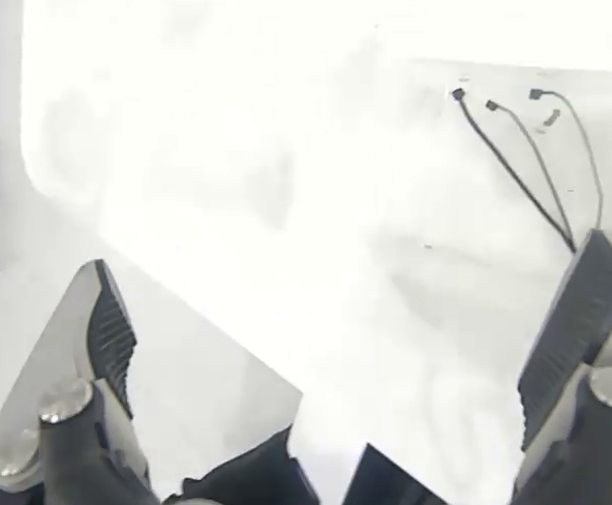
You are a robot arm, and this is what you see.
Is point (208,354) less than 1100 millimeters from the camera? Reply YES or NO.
NO

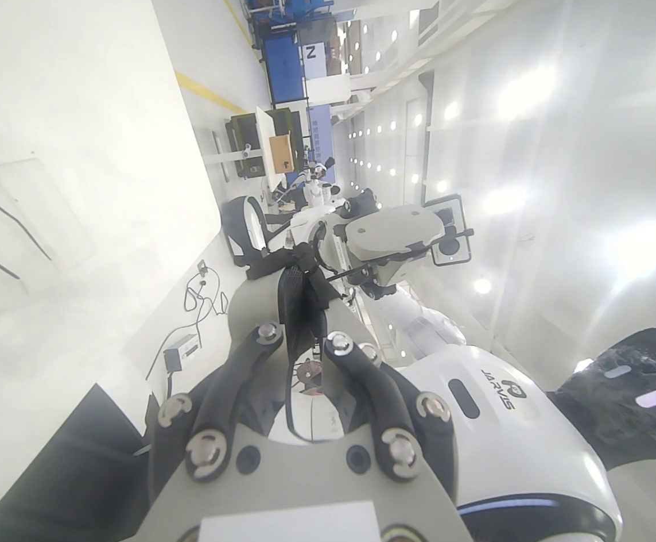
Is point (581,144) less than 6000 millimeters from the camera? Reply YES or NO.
YES

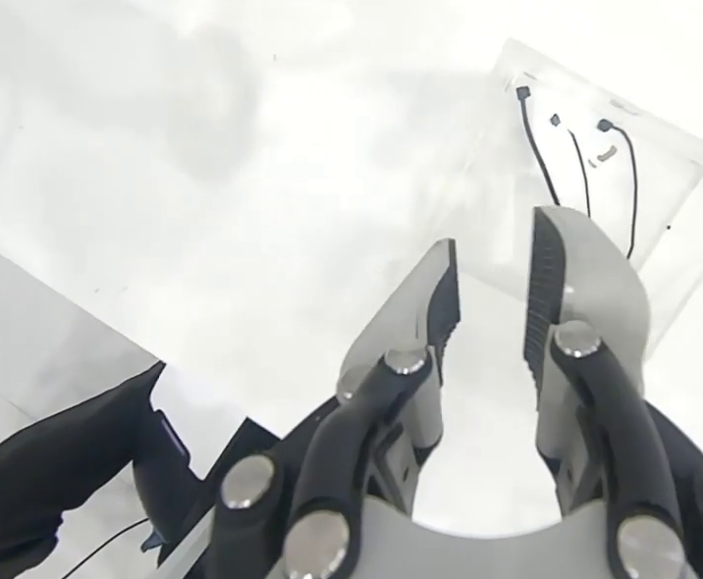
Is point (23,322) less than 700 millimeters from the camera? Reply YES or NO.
NO

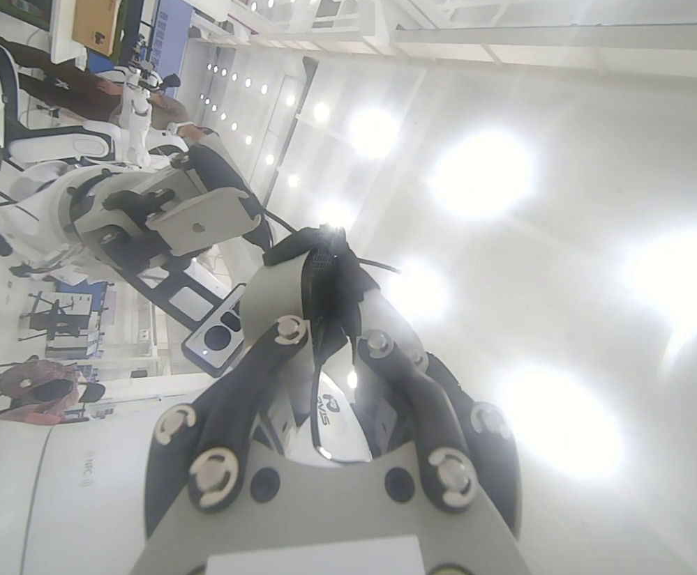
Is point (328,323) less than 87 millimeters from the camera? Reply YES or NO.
NO

